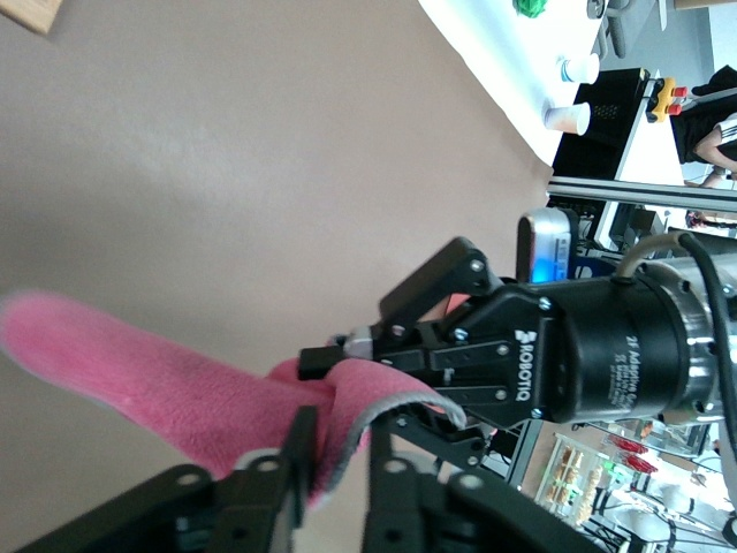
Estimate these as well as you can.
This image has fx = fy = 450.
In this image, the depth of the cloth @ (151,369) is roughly 7 inches.
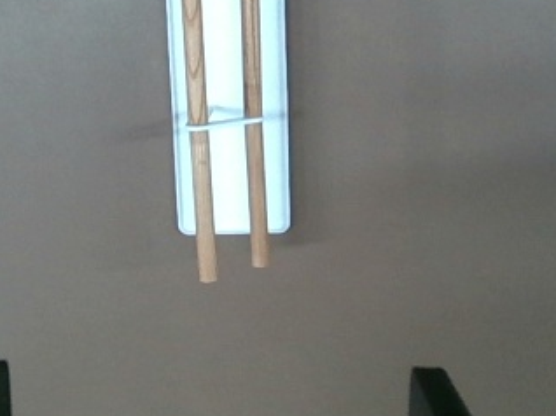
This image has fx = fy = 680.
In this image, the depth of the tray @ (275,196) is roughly 25 inches.
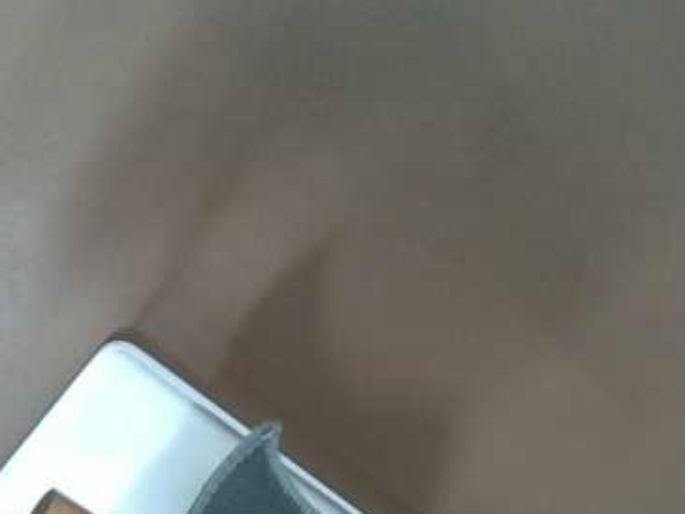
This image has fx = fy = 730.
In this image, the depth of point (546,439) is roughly 13 inches.
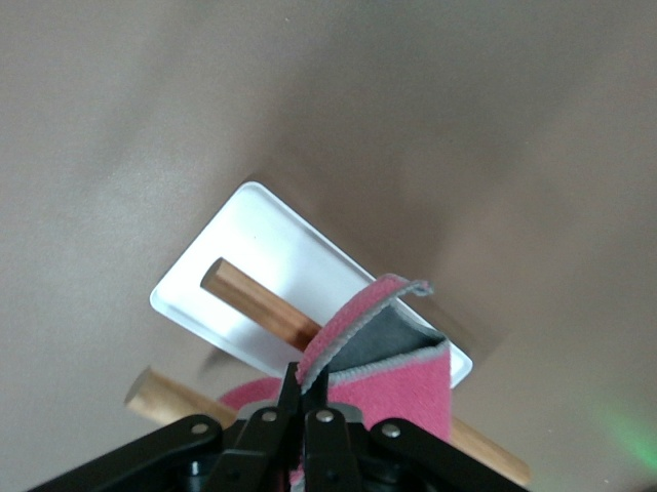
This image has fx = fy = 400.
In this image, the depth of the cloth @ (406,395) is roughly 7 inches.
